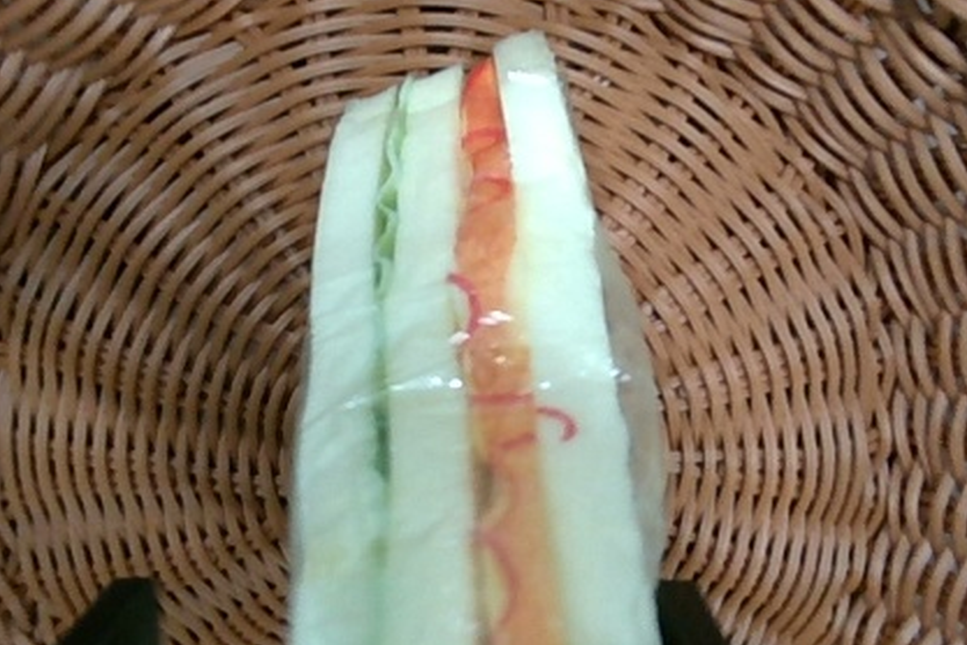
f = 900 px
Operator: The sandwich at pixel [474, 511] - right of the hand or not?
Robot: Yes.
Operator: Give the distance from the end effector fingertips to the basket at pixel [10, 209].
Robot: 12.9 centimeters.
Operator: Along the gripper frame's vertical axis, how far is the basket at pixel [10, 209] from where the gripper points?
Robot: Up by 6.8 centimeters.
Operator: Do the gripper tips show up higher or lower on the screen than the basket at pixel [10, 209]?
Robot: Lower.
